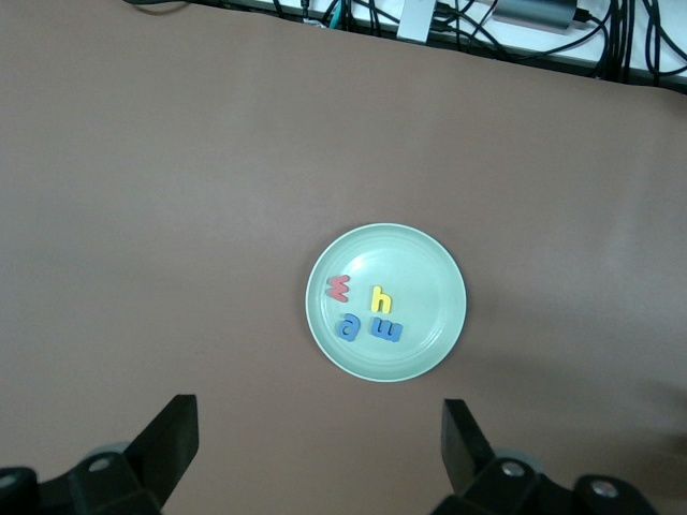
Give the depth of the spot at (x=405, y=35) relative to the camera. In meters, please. 0.535 m
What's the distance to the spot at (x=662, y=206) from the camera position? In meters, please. 0.516 m
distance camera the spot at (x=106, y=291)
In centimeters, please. 57.4 cm
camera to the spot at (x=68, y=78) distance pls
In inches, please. 22.5 in
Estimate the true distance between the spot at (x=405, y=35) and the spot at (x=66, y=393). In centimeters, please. 67.4 cm
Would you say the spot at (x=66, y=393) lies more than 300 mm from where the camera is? yes
